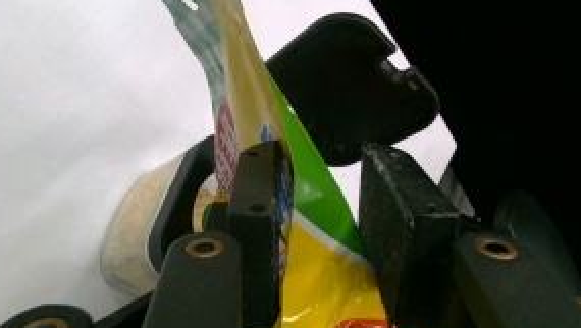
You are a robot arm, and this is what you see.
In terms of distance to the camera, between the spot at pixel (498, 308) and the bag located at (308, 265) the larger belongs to the bag located at (308, 265).
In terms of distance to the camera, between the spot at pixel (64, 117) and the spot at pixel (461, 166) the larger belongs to the spot at pixel (461, 166).
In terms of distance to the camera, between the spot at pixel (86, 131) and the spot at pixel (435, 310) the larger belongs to the spot at pixel (86, 131).
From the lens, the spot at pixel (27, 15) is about 24.4cm away.
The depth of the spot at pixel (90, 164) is 24.8cm.
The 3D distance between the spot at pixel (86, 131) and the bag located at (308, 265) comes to 19.9cm.
